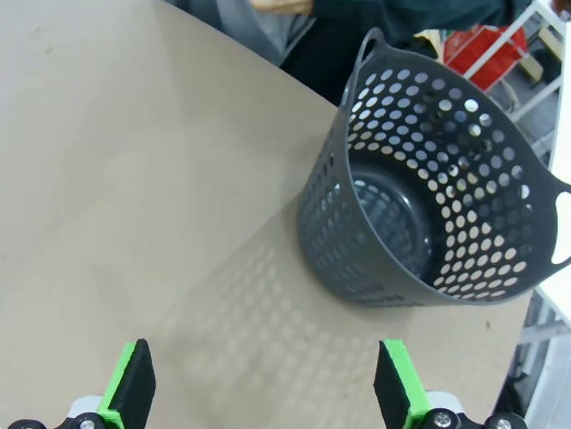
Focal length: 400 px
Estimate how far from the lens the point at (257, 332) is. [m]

0.417

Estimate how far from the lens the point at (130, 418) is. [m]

0.106

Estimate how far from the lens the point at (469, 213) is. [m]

0.442

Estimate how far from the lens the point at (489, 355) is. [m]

0.485

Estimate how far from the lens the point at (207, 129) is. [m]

0.488

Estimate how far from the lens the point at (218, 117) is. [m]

0.498

